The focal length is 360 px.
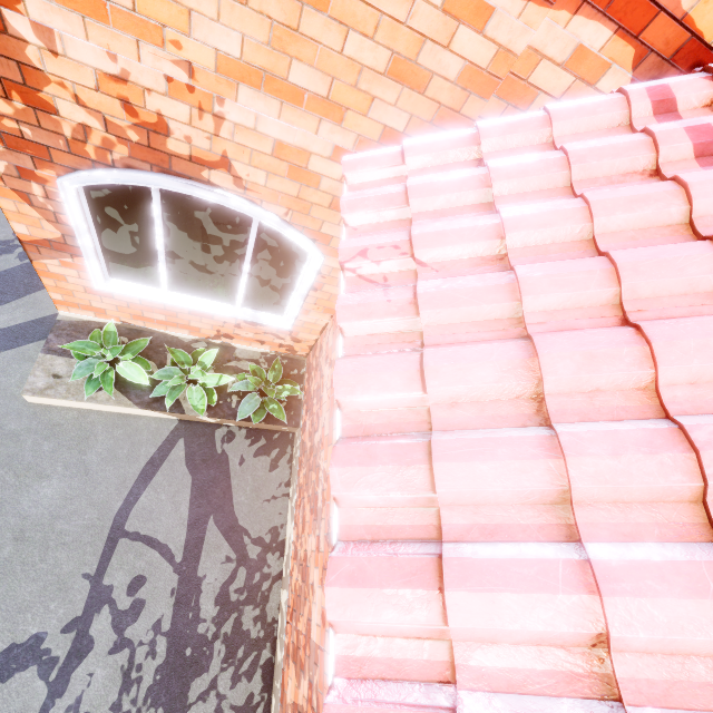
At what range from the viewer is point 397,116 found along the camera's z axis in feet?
7.18

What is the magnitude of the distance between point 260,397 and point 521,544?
12.3ft

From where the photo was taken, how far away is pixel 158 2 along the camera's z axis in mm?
1733

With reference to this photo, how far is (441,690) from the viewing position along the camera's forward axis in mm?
1071

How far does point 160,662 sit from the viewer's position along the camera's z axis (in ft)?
11.1

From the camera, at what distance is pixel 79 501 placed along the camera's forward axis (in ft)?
12.0

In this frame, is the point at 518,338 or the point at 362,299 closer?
the point at 518,338

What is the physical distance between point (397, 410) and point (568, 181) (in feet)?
4.87

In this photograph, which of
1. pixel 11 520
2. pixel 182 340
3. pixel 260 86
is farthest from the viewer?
pixel 182 340

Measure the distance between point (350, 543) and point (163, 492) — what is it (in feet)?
11.5

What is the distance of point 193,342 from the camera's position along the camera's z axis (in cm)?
457

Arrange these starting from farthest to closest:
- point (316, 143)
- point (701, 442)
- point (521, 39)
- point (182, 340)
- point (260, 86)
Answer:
point (182, 340), point (316, 143), point (260, 86), point (521, 39), point (701, 442)

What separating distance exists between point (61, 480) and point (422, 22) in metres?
4.86

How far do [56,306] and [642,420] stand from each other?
204 inches

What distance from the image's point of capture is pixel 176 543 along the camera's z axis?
382cm

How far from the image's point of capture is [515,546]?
1174 mm

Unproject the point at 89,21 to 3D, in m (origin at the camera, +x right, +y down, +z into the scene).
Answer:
(-1.35, -1.69, 1.80)

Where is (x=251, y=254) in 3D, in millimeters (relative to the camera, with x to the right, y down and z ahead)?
(-959, -929, 3248)

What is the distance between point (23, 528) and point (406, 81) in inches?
194

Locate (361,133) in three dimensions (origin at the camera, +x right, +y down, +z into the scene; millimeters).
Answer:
(32, -1427, 2277)

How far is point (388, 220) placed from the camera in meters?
2.04

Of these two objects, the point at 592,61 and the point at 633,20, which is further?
the point at 592,61

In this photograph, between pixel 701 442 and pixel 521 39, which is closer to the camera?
pixel 701 442
